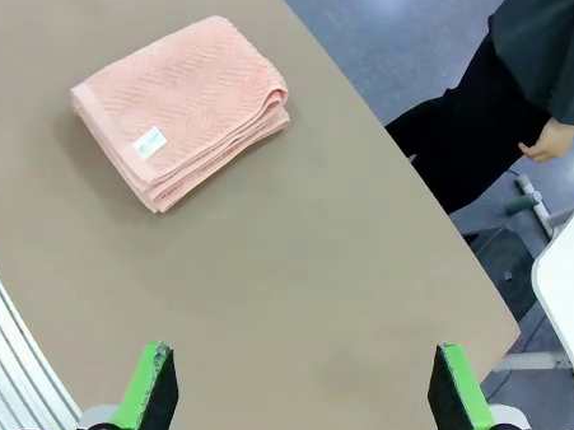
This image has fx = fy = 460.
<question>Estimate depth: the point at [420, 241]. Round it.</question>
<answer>approx. 68 cm</answer>
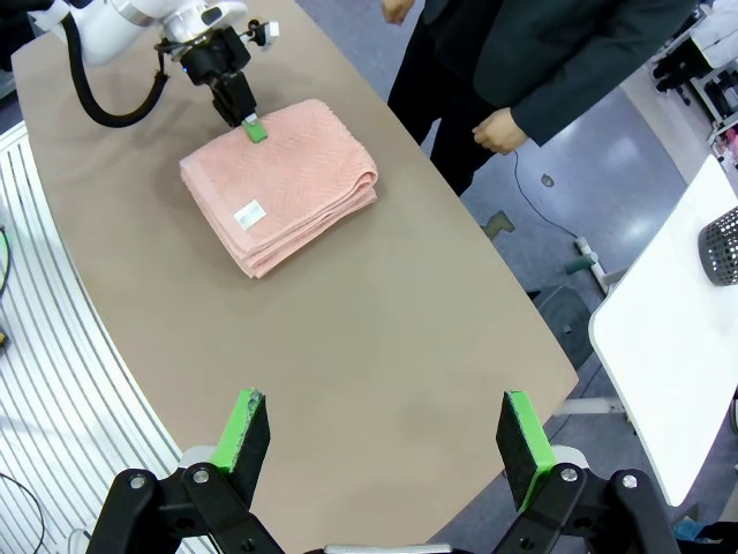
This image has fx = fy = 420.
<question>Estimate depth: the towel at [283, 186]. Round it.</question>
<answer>approx. 57 cm</answer>
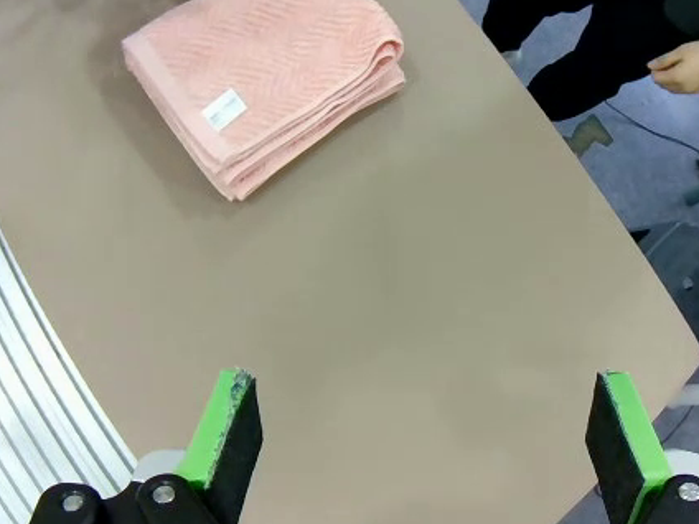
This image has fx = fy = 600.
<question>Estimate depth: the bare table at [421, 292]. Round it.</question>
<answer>approx. 62 cm</answer>
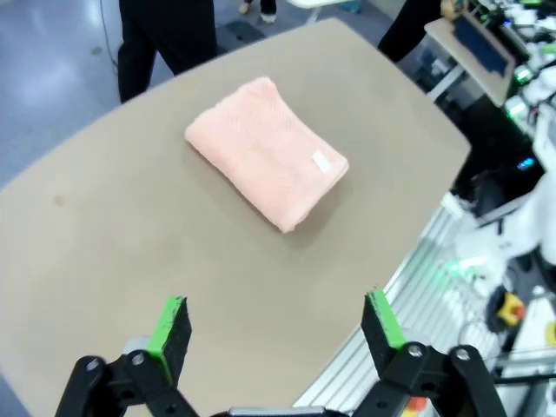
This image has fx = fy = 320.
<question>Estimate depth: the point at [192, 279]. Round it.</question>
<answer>approx. 47 cm</answer>
